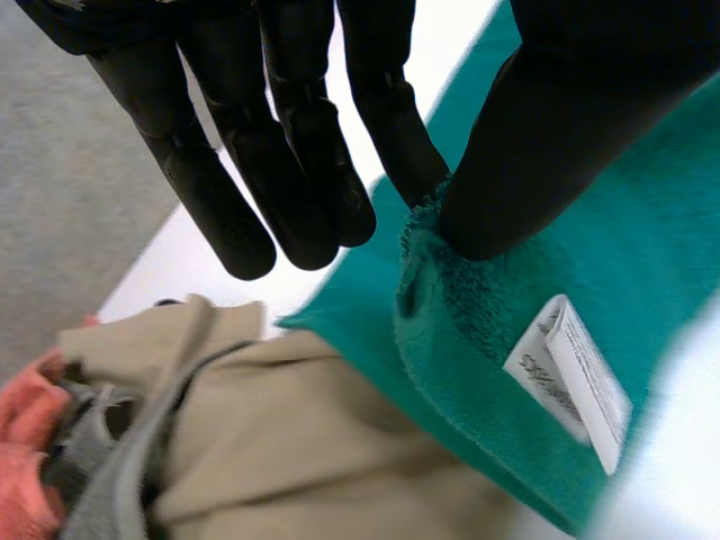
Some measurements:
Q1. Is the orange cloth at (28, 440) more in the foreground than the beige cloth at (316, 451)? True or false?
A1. False

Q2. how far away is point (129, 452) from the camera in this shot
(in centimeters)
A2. 26 centimeters

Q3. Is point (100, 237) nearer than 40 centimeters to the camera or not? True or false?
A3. False

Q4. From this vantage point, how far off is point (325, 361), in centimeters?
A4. 28 centimeters

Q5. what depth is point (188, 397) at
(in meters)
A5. 0.29 meters

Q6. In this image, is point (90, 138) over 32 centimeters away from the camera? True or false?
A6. True

